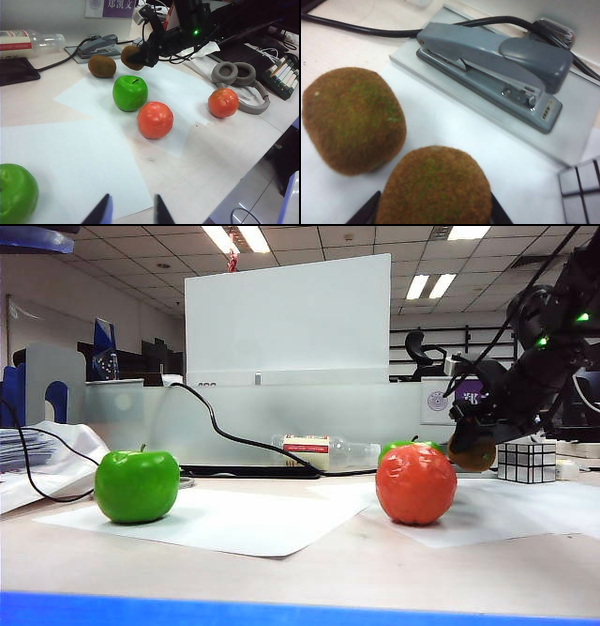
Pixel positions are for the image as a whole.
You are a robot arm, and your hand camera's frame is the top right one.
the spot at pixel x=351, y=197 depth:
14.9 centimeters
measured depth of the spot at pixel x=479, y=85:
18.0 centimeters
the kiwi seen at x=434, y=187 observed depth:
8.0 centimeters
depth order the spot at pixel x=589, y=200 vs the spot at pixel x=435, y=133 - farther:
the spot at pixel x=435, y=133
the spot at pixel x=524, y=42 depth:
14.6 centimeters
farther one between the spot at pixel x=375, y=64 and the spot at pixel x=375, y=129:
the spot at pixel x=375, y=64
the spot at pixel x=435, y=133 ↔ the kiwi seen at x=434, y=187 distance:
9.4 centimeters
